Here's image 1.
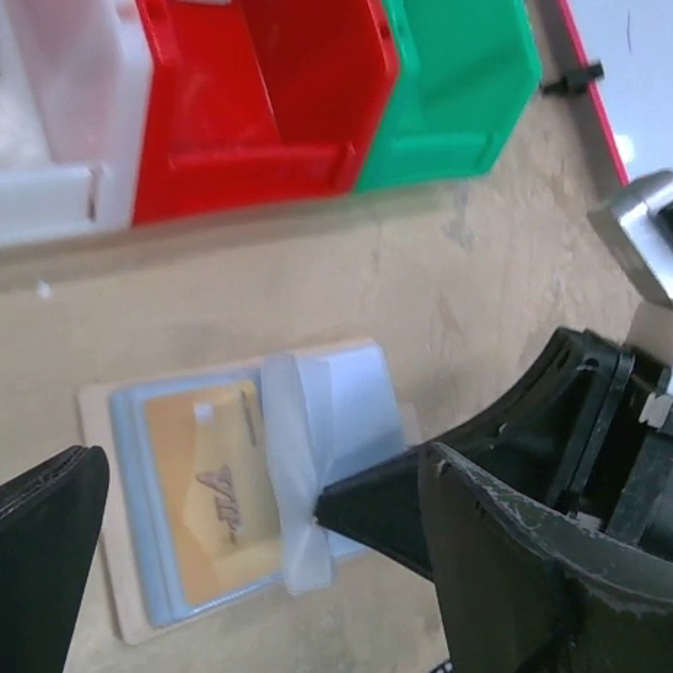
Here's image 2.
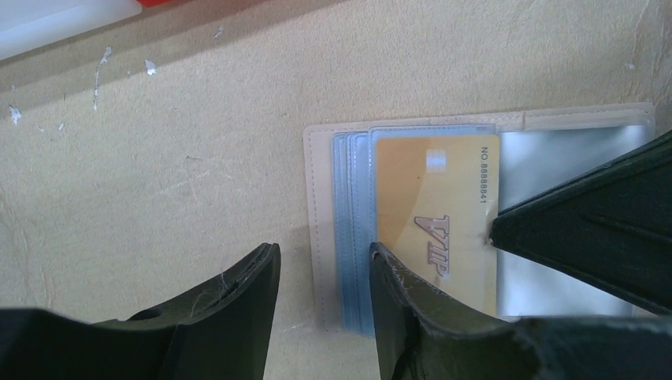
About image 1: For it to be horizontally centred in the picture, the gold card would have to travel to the right.
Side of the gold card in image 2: right.
